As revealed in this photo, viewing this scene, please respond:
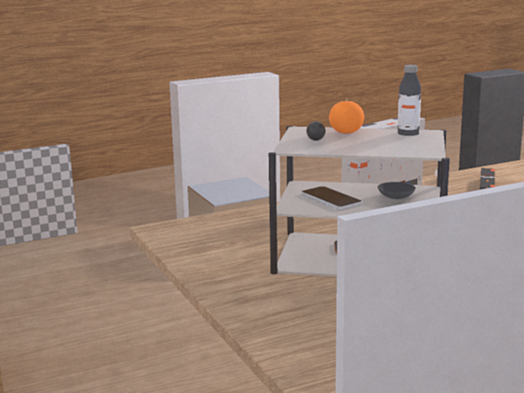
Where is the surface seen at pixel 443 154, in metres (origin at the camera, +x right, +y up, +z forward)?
(0.388, 0.090, 1.750)

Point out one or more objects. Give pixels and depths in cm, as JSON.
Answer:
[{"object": "ball", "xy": [315, 130], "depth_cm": 185.3}, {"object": "phone", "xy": [332, 197], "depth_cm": 190.1}]

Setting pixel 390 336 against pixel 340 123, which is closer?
pixel 390 336

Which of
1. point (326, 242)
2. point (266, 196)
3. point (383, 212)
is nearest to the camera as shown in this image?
point (383, 212)

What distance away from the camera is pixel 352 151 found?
70.45 inches

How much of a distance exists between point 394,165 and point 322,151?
2.029ft

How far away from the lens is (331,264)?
1905 mm

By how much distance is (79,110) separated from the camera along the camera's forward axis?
510.1 cm

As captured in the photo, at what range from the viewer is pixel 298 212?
6.013 feet

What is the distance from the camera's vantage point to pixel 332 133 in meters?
1.947

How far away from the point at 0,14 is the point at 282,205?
3400mm

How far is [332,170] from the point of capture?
5.326 metres

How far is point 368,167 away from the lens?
2288mm

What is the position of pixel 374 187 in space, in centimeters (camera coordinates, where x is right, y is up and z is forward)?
(27.5, 2.3, 199.8)

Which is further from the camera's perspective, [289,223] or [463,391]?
[289,223]

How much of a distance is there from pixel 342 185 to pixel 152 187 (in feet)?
10.405

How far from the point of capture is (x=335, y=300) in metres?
1.731

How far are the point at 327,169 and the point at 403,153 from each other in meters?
3.604
